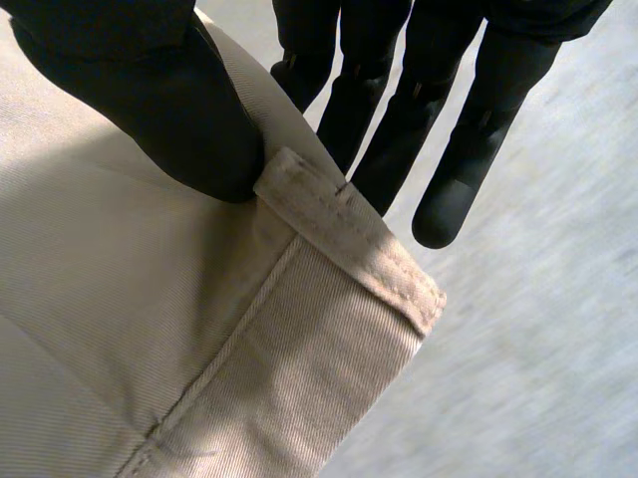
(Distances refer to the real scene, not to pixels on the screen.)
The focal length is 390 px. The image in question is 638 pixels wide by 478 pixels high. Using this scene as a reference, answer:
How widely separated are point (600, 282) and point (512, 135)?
26.9cm

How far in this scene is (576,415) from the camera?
0.576 meters

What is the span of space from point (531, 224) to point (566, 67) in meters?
0.282

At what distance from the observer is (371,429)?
60.1 centimetres

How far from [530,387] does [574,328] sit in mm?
114

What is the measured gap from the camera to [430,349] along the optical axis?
0.612 meters

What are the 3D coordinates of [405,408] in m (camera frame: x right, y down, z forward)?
(0.138, 0.266, 0.601)

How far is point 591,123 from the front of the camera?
64.2cm

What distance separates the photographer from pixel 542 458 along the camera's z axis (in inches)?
22.49

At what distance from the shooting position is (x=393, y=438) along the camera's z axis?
59.6 cm

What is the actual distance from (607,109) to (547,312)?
1.160ft

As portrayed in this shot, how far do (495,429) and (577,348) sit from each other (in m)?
0.176

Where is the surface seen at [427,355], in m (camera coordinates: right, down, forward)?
(0.174, 0.186, 0.610)

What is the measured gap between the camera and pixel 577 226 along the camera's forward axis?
24.35 inches

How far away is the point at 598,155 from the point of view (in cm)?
63.3

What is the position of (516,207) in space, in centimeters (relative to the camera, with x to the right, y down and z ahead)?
(32.6, -4.6, 63.2)

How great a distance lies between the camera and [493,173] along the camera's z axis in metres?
0.644

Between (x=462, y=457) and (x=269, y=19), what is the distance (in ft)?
2.657
